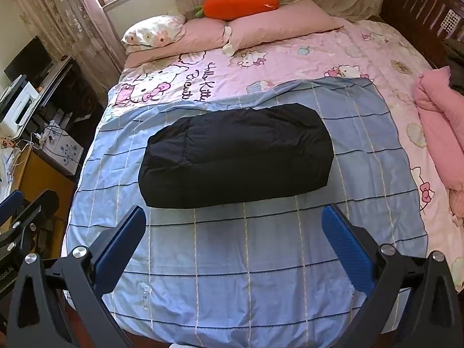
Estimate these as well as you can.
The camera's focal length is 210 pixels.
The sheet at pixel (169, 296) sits 18.8 inches from the camera.
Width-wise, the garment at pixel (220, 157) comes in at 10.9 inches.
